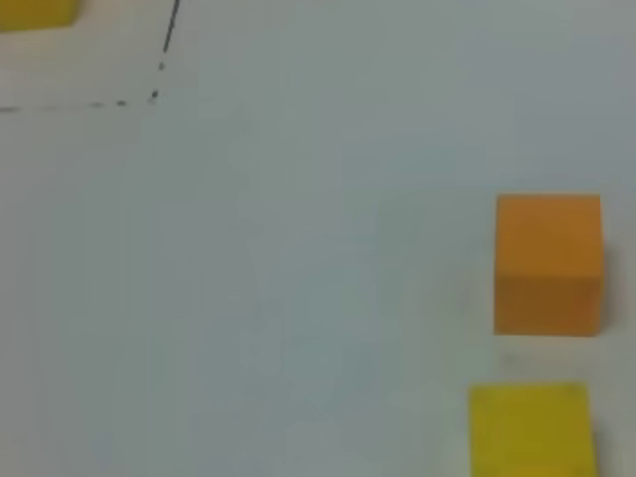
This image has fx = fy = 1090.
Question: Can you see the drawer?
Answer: No

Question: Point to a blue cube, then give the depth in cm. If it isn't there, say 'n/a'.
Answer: n/a

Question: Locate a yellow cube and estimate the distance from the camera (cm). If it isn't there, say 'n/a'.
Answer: (534, 459), 36 cm

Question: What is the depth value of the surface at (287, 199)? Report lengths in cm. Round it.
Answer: 50 cm

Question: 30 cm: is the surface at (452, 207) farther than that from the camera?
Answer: Yes

